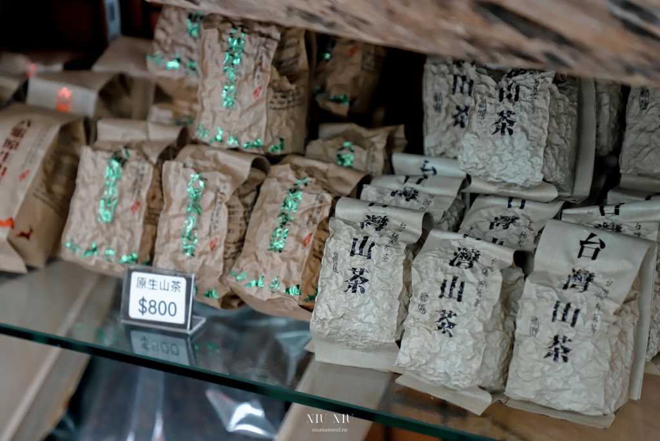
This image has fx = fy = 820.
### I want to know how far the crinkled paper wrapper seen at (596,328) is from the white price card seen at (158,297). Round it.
38 centimeters.

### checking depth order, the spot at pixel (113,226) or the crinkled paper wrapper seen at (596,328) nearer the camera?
The crinkled paper wrapper seen at (596,328).

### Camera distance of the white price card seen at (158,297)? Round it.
74 centimeters.

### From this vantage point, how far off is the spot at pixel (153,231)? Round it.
78 centimeters.

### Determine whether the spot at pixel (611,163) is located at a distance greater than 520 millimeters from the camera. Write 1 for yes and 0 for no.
1

